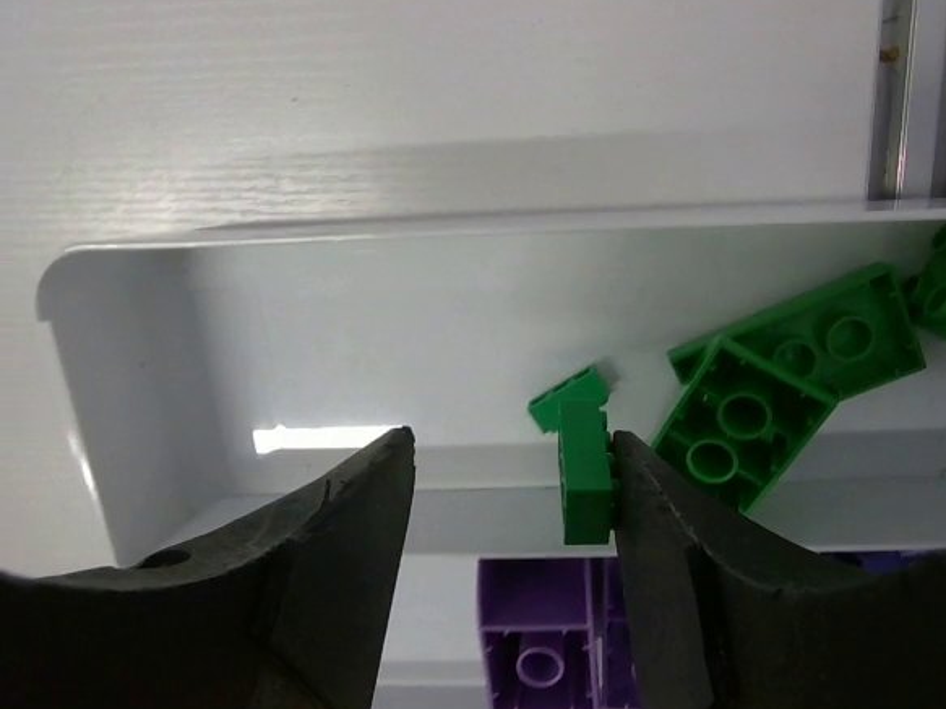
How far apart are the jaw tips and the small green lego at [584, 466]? 22 millimetres
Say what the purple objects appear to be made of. Hard plastic.
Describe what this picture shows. A dark two-fingered gripper is over a white tray holding several green toy bricks, with purple bricks visible below the tray.
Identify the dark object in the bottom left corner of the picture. It is one of the gripper's black fingers.
